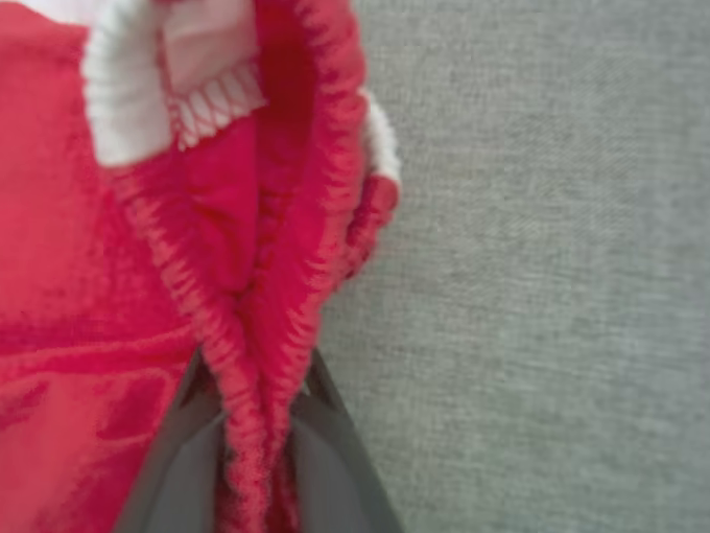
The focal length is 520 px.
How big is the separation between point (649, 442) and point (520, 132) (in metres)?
0.06

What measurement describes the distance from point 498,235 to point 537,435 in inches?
1.49

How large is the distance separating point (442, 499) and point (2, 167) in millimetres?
115

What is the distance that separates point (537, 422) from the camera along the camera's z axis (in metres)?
0.10

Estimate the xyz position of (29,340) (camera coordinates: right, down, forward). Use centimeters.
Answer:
(-6.9, 1.6, 9.7)

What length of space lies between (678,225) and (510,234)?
0.097 feet

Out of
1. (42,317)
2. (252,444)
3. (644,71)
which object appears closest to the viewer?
(252,444)

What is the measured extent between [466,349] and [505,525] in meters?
0.03

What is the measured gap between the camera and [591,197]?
11.3 cm

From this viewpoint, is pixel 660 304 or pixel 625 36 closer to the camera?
pixel 660 304

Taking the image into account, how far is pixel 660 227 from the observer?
0.11m

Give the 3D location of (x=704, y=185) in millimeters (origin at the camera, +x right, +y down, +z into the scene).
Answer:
(65, -15, 113)

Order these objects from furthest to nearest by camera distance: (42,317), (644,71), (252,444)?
(644,71) → (42,317) → (252,444)

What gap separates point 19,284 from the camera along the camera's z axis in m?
0.10

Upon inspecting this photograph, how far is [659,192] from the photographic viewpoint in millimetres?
113

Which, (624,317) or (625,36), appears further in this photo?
(625,36)

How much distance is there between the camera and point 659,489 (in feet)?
0.31

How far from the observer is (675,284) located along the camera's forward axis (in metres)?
0.11

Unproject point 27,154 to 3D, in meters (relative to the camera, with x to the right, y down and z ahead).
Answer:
(-0.073, -0.026, 0.104)

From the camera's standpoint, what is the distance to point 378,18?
13.1 centimetres

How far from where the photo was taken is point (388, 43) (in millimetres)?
128

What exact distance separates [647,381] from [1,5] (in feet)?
0.54

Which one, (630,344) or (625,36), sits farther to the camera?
(625,36)
